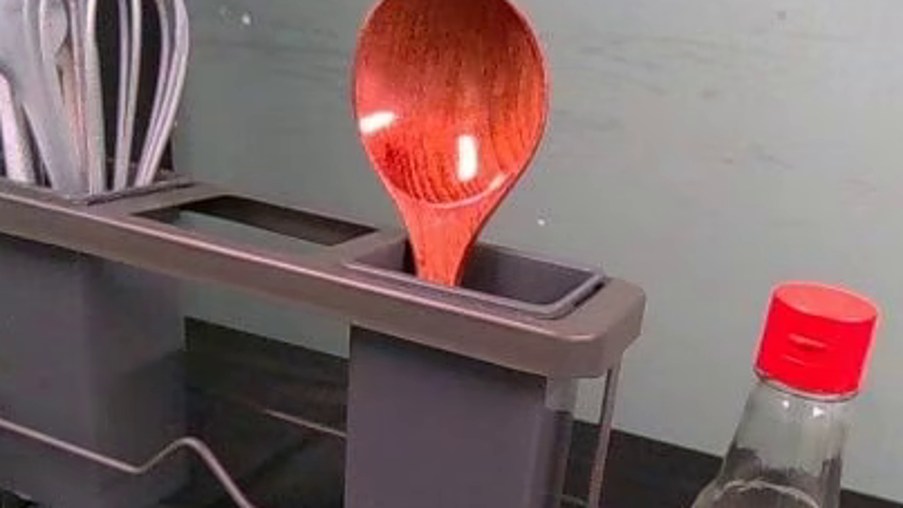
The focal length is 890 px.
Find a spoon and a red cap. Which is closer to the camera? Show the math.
Spoon: pixel (451, 83), depth ~ 26.2 cm
Red cap: pixel (818, 327), depth ~ 22.8 cm
Depths: 22.8 < 26.2
Answer: red cap
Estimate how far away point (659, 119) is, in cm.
76.4
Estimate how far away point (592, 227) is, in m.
0.81
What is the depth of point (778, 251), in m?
0.77
